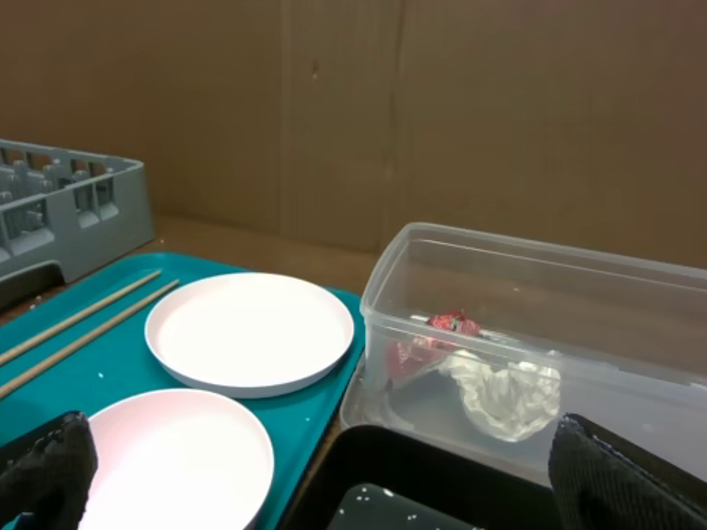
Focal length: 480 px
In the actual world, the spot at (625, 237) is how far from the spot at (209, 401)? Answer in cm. Looks like 48.8cm.
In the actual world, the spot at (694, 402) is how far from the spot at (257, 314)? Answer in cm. Looks like 34.4cm.
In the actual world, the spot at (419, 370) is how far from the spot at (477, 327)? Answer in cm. Looks like 16.0cm.
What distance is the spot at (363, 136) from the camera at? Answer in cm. 59.5cm from the camera.
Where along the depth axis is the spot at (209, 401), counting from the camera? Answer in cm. Somewhere near 29.7cm.
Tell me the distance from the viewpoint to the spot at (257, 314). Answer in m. The depth is 0.468m.
